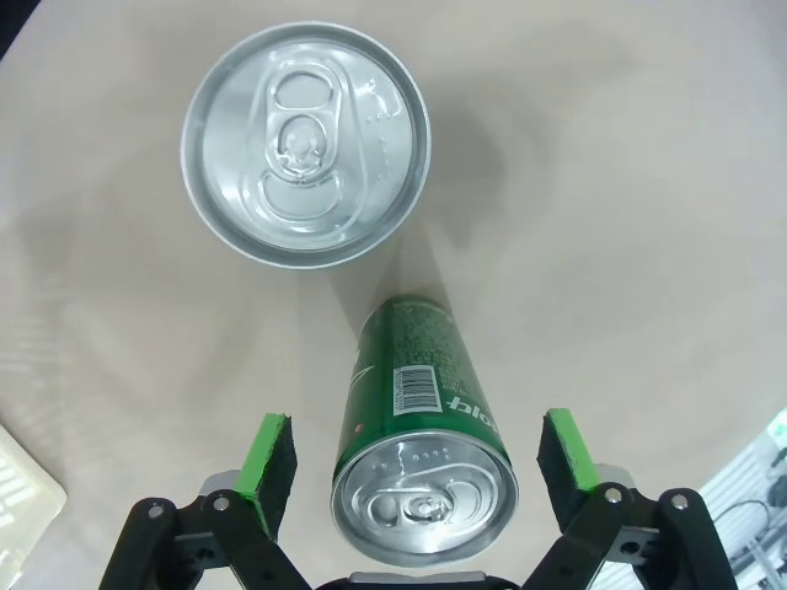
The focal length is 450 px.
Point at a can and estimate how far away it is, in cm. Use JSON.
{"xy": [424, 492], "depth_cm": 11.2}
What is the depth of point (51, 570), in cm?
33.4
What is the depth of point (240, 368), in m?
0.243
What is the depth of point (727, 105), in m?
0.194
